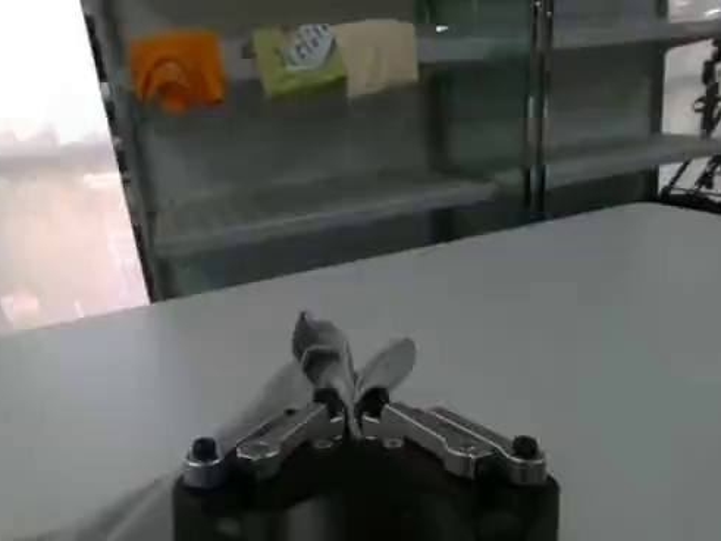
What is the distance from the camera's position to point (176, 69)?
0.960 metres

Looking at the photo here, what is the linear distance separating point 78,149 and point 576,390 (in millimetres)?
1581

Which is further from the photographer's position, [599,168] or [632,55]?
[632,55]

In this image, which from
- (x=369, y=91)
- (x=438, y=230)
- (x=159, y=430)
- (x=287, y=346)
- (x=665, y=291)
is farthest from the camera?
(x=438, y=230)

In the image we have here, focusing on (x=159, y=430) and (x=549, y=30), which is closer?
(x=159, y=430)

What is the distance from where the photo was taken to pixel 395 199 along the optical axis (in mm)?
1266

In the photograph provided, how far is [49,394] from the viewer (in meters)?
0.391

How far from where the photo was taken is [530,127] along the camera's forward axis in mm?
1231

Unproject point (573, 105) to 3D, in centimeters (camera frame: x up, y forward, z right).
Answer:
(60.1, 183.5, 77.1)

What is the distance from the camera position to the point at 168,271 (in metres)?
1.414

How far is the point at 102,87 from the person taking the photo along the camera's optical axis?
0.850 metres

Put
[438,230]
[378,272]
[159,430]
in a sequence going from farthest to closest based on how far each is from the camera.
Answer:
[438,230]
[378,272]
[159,430]

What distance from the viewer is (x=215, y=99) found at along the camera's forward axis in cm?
100.3

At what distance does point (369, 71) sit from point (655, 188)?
1.495 meters

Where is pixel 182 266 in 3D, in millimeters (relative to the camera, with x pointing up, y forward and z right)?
(11, 1432, -541)

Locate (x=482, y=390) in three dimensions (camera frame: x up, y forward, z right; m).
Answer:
(-0.089, 0.369, 0.090)

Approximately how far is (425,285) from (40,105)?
56.08 inches

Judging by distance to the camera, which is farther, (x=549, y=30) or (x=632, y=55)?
(x=632, y=55)

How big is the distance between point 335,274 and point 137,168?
96.6cm

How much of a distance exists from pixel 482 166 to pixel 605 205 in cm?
76.7

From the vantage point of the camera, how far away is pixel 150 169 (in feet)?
4.433

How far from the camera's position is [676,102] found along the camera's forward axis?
2010 millimetres

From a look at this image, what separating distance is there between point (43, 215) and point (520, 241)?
1474 millimetres
